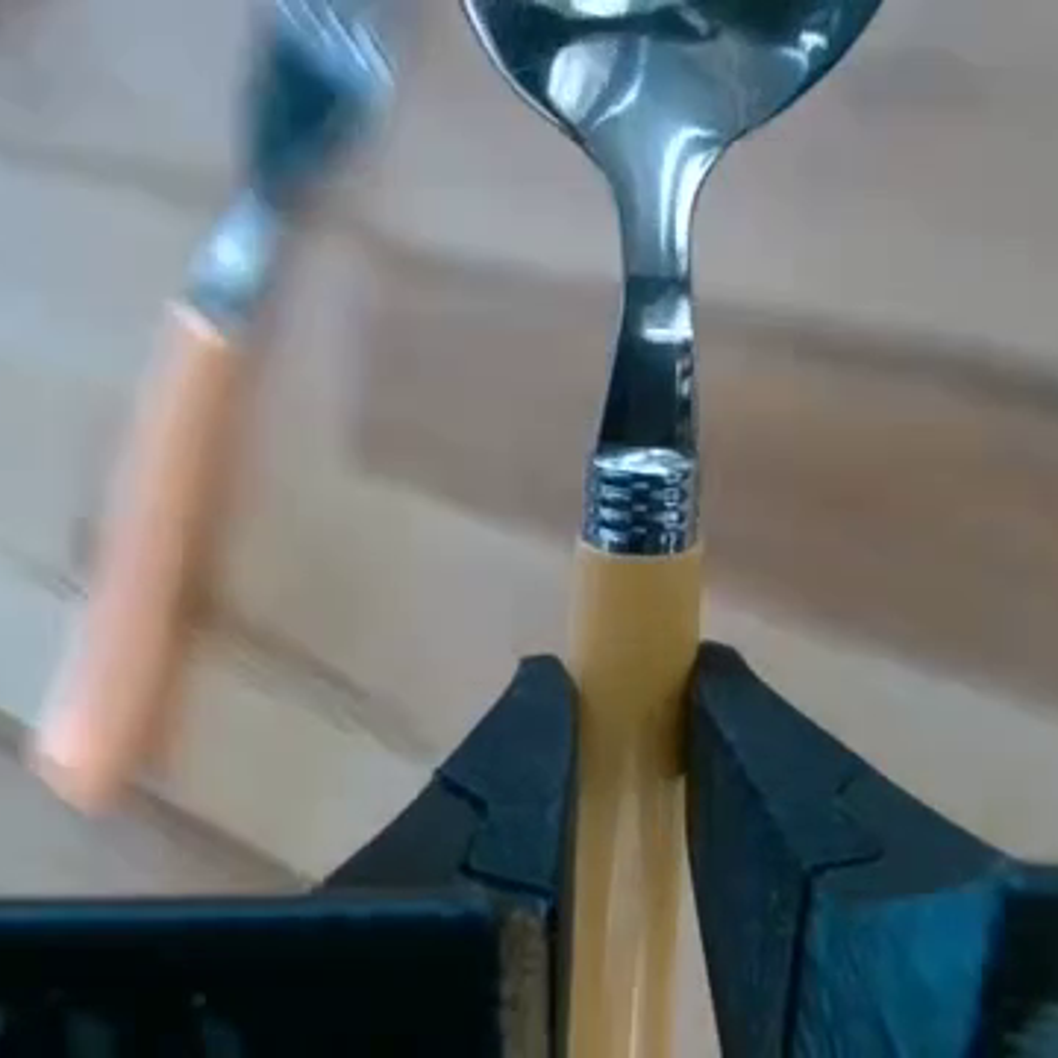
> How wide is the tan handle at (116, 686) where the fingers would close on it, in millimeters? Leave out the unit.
25
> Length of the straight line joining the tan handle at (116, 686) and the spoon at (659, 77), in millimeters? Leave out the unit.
165
